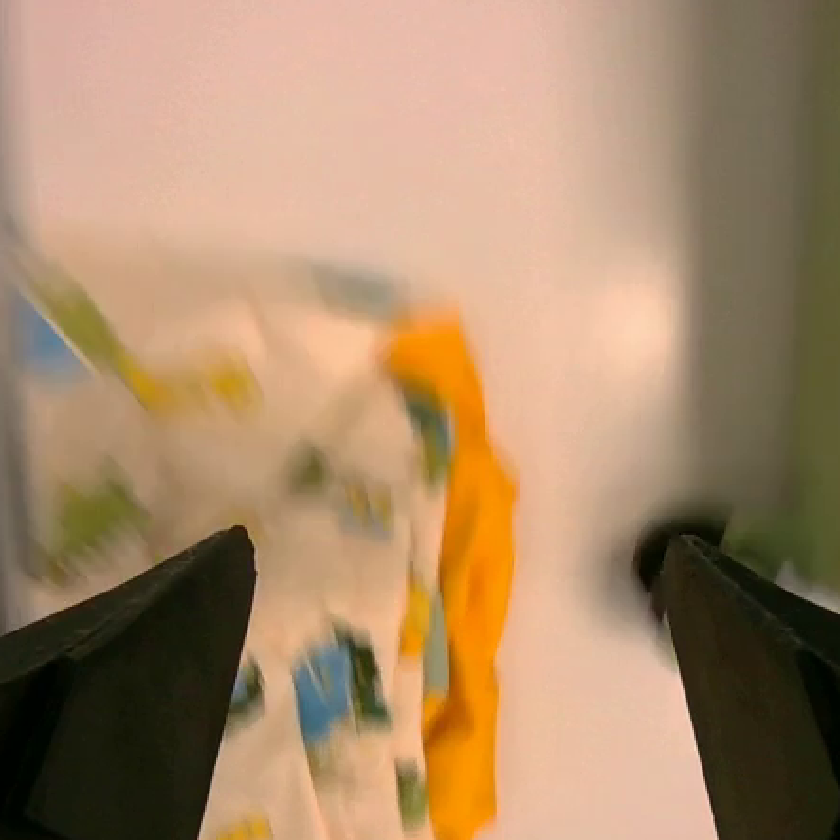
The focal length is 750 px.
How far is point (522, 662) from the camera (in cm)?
35.3
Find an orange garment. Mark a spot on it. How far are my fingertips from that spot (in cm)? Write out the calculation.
Where the fingertips would meet: pixel (462, 548), depth: about 14.9 cm
Orange garment: pixel (427, 351), depth: about 31.0 cm
Ahead = object depth - fingertip depth = 31.0 - 14.9 = 16.1 cm
Right of the fingertips: about -2.2 cm
Down from the fingertips: about -6.2 cm
Straight-line distance = sqrt(ahead^2 + right^2 + down^2) = sqrt(16.1^2 + (-2.2)^2 + (-6.2)^2) = 17.4 cm
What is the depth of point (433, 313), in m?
0.313
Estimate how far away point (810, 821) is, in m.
0.084
